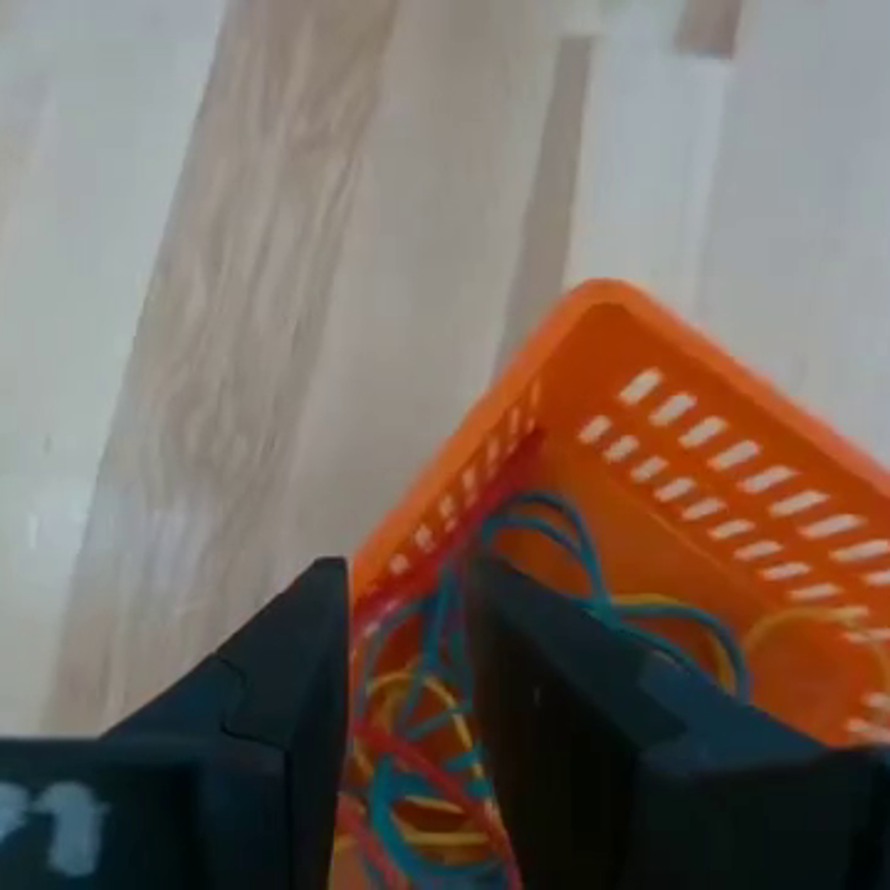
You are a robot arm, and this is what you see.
- How far does the hand need to go straight ahead to be even with the orange bin at pixel (755,522) in mm? Just the number.
= 49
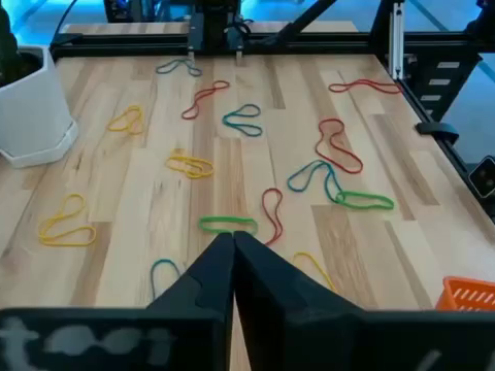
- How far does the hand need to go straight ahead to be even with the orange bin at pixel (469,294) in mm? Just the number.
= 170
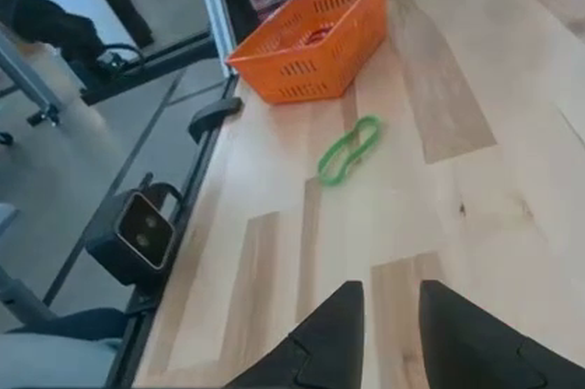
- How far does the hand need to go straight ahead to be even with the orange bin at pixel (298,60) in mm? Just the number.
= 307
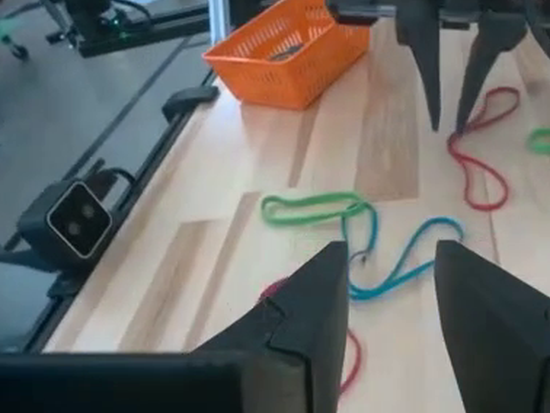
- How far does the hand need to go straight ahead to be even with the orange bin at pixel (274,73) in mm? Just the number.
= 319
